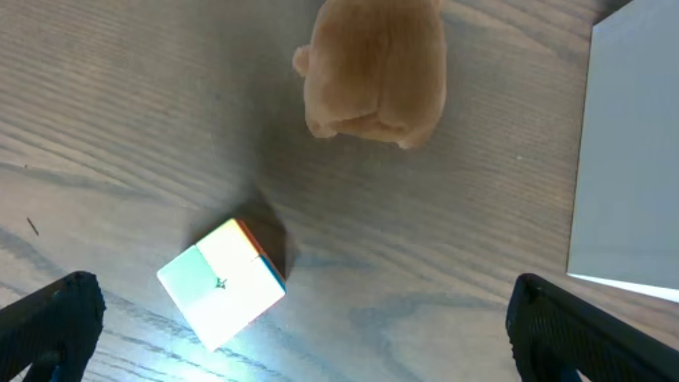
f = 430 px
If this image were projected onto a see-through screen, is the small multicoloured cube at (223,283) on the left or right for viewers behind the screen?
right
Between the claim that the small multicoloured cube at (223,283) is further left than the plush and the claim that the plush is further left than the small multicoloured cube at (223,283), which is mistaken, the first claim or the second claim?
the second claim
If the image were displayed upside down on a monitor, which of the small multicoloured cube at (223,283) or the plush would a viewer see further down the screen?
the plush
